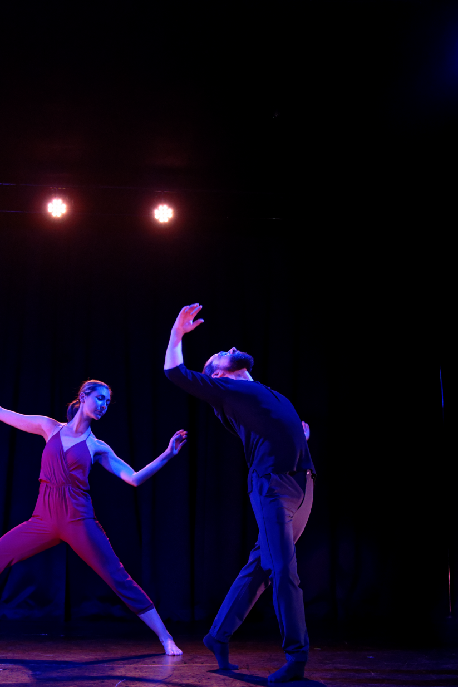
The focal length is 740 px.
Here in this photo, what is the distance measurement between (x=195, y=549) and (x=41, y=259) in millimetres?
3152

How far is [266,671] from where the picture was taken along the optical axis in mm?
3936

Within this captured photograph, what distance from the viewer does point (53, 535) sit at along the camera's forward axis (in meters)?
4.59

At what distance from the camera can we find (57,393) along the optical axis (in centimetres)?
698

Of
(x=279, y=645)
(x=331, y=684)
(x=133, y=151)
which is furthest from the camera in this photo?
(x=133, y=151)

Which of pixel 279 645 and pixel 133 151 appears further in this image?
pixel 133 151

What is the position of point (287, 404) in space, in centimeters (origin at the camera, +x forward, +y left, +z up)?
(398, -31, -33)

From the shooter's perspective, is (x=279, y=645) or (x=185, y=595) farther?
(x=185, y=595)

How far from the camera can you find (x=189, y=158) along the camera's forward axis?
651cm

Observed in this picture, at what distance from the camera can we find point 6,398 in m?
6.94

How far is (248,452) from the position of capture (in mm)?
3976

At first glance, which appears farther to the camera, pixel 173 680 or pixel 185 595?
pixel 185 595

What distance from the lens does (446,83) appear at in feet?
17.6

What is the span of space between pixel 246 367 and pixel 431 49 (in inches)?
98.9

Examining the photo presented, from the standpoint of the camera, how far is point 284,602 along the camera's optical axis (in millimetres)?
3542

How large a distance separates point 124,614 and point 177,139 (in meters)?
4.14

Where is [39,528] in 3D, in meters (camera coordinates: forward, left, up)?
(4.58, 1.19, -1.16)

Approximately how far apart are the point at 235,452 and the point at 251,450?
2.95 meters

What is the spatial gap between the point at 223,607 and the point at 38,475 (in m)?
3.30

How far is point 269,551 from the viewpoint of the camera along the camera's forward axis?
12.0 ft

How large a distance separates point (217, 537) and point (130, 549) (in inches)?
31.9

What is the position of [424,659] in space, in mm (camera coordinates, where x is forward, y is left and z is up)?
(4392, -1175, -1897)

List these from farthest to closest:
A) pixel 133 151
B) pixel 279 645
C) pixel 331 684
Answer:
pixel 133 151 → pixel 279 645 → pixel 331 684
